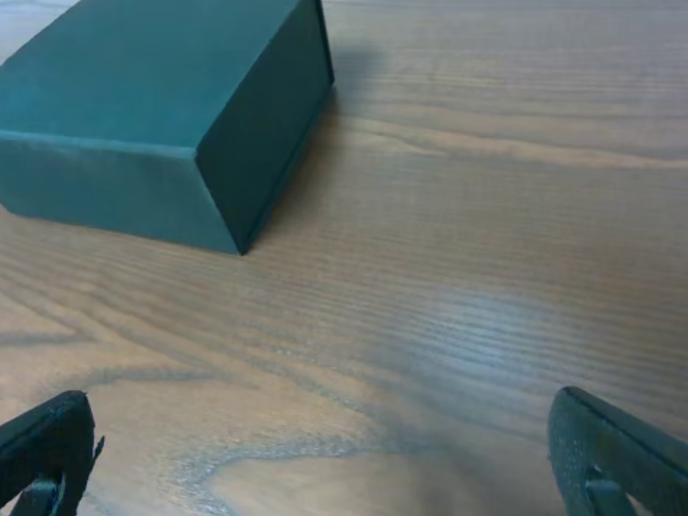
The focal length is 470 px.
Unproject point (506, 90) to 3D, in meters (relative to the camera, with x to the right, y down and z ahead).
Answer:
(0.115, -0.119, 0.339)

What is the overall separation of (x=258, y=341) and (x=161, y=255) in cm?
9.6

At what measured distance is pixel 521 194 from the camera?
0.914 feet

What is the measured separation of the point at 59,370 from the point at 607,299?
285mm

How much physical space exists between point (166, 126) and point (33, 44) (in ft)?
0.595

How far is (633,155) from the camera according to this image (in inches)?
11.23

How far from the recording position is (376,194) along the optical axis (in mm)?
295

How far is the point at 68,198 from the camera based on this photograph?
287 mm

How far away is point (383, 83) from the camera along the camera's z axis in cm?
36.6

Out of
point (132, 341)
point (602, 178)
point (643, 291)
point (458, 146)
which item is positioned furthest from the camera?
point (458, 146)

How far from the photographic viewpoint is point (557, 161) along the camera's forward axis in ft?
0.954

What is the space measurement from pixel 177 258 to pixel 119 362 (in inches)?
2.80

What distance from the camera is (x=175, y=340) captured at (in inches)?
9.82

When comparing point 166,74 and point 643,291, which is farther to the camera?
point 166,74

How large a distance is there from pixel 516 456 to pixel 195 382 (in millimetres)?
151

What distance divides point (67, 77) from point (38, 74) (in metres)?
0.027

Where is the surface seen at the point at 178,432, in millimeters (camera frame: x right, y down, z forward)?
(-79, 83, 218)

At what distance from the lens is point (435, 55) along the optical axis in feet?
1.246

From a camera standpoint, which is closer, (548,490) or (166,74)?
(548,490)

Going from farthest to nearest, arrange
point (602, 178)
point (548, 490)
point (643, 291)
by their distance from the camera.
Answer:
point (602, 178) → point (643, 291) → point (548, 490)

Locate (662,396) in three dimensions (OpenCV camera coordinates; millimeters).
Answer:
(131, 57, 201)

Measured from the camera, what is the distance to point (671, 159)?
27.9cm

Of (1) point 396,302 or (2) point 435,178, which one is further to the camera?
(2) point 435,178
